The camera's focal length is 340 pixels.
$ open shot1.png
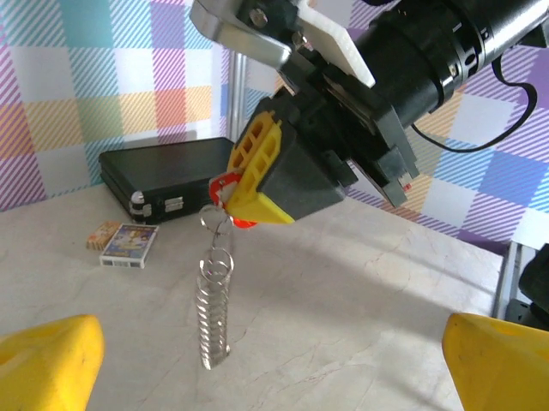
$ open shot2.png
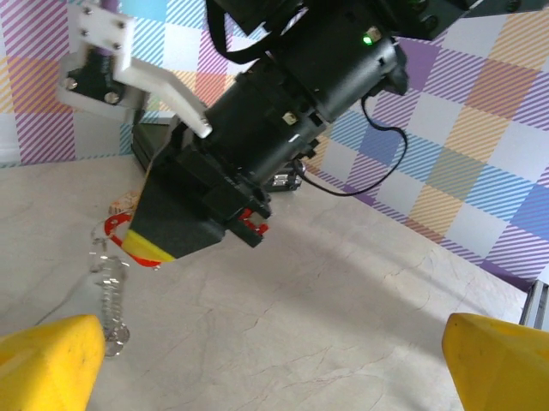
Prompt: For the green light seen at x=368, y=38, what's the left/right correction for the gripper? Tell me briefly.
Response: 48 millimetres right or so.

